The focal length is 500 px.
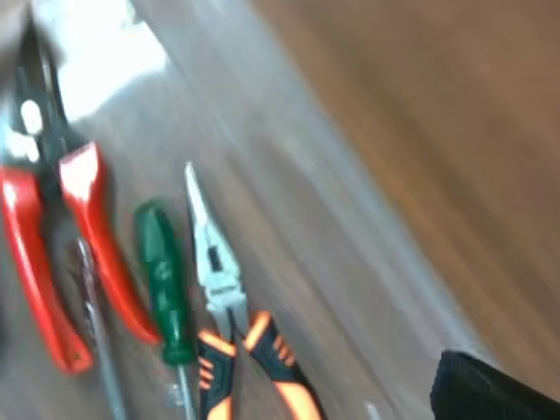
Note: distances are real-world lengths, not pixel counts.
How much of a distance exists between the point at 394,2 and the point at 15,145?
0.675 ft

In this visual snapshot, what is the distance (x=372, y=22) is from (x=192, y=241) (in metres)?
0.146

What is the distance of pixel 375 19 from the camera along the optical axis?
26.4 cm

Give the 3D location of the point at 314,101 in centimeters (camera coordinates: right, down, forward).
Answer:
(1.6, -5.5, 25.4)

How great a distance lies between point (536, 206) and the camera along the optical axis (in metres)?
0.263

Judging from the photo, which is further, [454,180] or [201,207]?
[454,180]

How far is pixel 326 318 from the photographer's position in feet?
0.793

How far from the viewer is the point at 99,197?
21.7 cm

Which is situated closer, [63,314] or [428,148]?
[63,314]

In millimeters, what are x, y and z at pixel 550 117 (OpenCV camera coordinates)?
(132, -46, 270)

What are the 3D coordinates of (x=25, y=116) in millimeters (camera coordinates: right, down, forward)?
(-121, -45, 218)

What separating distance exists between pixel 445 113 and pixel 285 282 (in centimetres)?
11.7

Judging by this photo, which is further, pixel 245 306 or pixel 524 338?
pixel 524 338

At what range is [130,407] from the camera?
22.3 centimetres

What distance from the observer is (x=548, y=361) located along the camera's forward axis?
0.254 metres

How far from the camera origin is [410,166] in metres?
0.256

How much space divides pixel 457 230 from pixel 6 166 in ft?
0.713

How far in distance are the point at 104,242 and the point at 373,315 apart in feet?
0.427

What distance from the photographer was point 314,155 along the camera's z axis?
0.250 meters

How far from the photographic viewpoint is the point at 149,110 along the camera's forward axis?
24.1cm

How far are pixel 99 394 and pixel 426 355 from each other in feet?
0.504
